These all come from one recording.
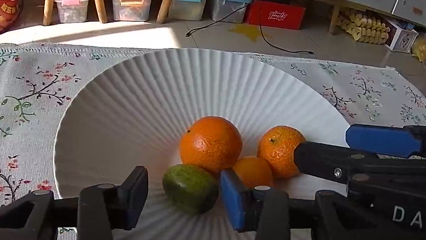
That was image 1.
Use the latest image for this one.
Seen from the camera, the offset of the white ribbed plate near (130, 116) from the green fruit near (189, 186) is 4 cm to the left, 4 cm up and 4 cm forward.
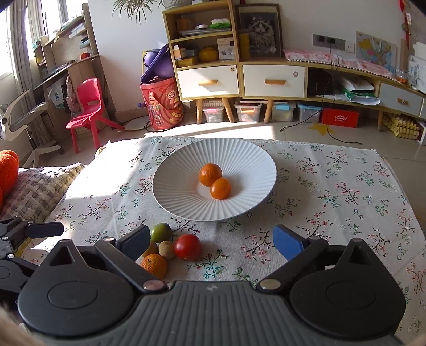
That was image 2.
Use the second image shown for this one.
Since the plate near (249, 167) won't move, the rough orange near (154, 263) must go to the right in the image to meet it.
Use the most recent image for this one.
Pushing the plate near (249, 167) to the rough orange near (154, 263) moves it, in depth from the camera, closer
